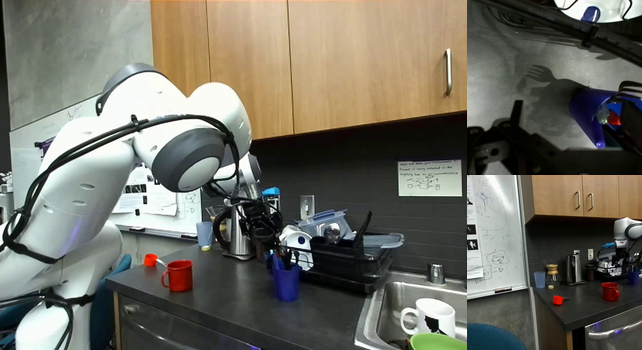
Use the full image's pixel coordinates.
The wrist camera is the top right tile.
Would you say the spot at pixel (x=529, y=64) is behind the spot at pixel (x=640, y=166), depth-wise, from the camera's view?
Yes
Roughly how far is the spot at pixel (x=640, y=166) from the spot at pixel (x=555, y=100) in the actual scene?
roughly 228 mm
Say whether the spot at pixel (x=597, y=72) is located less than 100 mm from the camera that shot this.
No
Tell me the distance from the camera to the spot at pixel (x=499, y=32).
I'd estimate 260 mm.
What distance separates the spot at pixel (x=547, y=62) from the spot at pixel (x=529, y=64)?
That's roughly 29 mm.
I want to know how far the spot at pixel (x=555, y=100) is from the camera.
Estimated at 301 mm.
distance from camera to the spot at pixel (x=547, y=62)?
The camera is 288 mm from the spot at pixel (x=547, y=62).
